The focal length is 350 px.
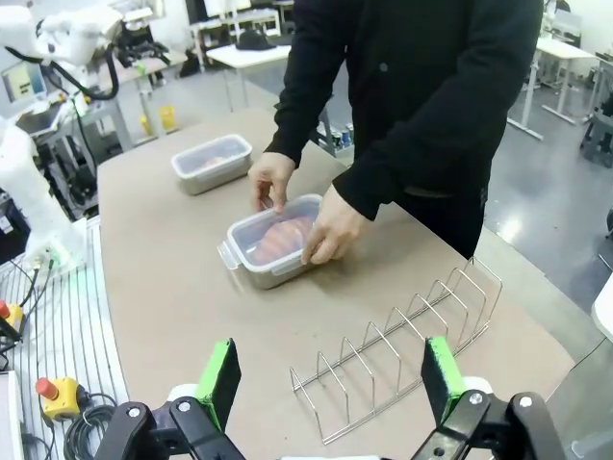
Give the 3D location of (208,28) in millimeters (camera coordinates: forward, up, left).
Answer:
(4268, 2883, 1397)

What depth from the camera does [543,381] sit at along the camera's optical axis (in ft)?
1.282

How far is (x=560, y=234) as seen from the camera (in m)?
1.806

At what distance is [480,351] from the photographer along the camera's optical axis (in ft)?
1.466

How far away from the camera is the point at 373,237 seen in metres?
0.646

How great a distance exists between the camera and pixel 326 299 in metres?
0.549

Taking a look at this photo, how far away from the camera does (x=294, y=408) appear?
1.374ft

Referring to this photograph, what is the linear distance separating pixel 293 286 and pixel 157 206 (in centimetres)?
42.6

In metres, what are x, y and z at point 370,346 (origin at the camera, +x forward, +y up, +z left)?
(0.478, -0.168, -0.093)

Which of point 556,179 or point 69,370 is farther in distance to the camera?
point 556,179

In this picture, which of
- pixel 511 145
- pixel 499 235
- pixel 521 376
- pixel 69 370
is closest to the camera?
pixel 521 376

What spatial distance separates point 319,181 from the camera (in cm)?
79.6

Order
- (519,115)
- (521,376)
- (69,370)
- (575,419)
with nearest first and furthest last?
(521,376)
(69,370)
(575,419)
(519,115)

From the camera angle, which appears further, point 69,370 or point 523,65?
point 69,370

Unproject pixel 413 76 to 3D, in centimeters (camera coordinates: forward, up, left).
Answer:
(56.7, 27.7, -19.2)

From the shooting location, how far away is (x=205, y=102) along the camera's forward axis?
144.53 inches

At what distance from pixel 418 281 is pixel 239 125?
2.537 ft

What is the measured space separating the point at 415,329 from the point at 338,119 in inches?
108.04

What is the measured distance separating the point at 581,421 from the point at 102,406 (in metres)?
1.689

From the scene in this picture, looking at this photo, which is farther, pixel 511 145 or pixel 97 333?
pixel 511 145

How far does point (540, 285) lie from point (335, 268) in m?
1.524

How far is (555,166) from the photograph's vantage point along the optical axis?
7.699ft

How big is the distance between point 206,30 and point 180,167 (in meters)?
4.538
